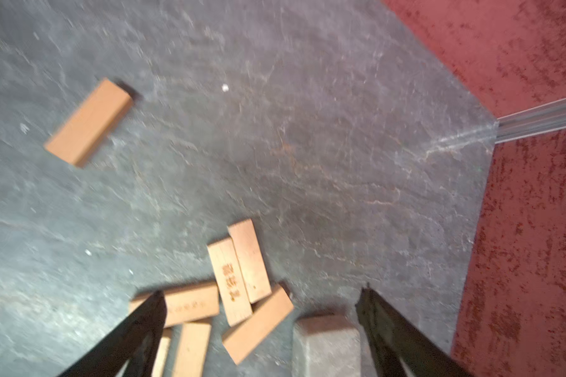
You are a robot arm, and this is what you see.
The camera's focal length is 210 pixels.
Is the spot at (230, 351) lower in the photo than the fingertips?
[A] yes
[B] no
[A] yes
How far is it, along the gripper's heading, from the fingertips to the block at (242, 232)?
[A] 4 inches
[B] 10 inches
[A] 4 inches
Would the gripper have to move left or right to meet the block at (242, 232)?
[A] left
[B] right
[A] left
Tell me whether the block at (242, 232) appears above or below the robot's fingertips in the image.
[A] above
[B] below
[A] above
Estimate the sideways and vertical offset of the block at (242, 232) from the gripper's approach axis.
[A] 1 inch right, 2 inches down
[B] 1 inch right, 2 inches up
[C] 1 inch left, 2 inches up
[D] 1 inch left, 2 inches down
[D] 1 inch left, 2 inches down
